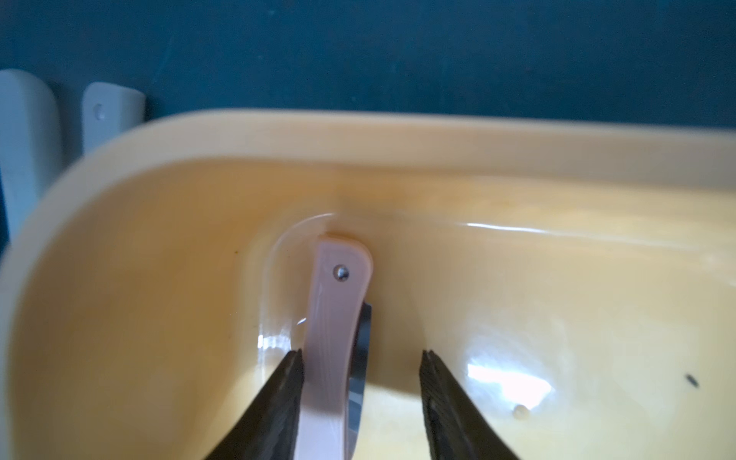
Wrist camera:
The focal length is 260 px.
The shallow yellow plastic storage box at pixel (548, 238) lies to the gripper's right.
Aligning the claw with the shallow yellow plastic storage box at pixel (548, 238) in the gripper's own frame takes 59 mm right and 46 mm up.
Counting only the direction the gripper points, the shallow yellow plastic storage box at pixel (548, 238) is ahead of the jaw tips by 10 mm.
